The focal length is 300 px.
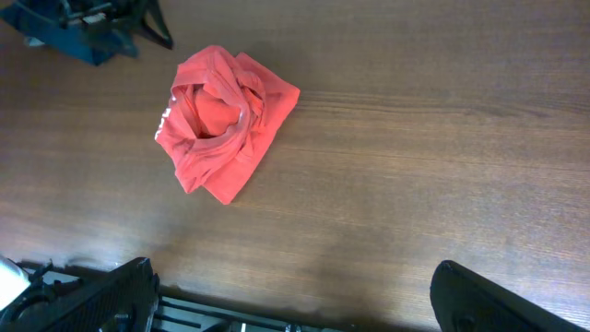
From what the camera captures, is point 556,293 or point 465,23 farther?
point 465,23

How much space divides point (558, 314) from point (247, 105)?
48.0 centimetres

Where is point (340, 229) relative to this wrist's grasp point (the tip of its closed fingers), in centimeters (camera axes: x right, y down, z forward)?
(7.2, 6.0, 35.0)

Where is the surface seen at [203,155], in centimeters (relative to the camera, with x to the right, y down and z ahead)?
(-13.7, -1.5, 46.0)

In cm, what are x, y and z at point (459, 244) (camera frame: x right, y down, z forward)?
(22.7, 10.8, 40.3)

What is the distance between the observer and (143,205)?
0.536 meters

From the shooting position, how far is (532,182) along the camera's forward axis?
39.9 cm

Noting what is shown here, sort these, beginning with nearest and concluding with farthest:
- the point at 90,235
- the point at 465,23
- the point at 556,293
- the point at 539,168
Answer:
the point at 556,293 → the point at 539,168 → the point at 465,23 → the point at 90,235

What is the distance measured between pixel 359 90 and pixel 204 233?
347mm

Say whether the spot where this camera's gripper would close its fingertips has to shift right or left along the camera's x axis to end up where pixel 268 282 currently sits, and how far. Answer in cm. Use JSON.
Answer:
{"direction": "left", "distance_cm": 3.5}

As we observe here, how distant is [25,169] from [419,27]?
82.4cm

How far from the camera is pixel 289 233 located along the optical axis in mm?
461

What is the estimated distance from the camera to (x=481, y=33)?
464mm

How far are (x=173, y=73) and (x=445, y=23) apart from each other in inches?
19.67

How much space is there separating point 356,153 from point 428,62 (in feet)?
0.613

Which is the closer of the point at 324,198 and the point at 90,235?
the point at 324,198

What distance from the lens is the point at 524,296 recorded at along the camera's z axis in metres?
0.372

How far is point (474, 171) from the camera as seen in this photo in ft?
1.377

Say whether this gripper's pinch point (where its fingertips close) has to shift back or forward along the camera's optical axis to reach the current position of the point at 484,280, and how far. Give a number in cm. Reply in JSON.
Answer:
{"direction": "back", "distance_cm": 1.8}

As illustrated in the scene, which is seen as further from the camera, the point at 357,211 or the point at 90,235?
the point at 90,235

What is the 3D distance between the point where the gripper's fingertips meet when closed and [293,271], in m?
0.372

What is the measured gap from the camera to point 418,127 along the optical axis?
1.487ft

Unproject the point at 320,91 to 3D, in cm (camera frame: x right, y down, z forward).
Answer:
(4.7, -12.4, 50.6)

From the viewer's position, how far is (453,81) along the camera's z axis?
45.6 centimetres

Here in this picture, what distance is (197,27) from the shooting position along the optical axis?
607 mm

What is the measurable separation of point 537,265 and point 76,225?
0.746 metres

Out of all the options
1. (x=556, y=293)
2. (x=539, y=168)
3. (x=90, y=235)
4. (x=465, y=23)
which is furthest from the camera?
(x=90, y=235)
